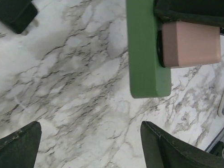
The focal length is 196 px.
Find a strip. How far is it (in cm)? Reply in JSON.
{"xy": [144, 49], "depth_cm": 18.2}
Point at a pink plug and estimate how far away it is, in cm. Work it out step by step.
Position in the image: (190, 44)
Edge pixels: (190, 23), (191, 66)
Size in the image = √((191 − 190)² + (66 − 23)²) = 43 px
Actual size ≈ 3.5 cm
Distance from the camera = focal length × actual size / size in the image = 196 × 3.5 / 43 = 16.0 cm
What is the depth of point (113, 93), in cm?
30.0
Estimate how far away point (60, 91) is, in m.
0.248
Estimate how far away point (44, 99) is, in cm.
23.7
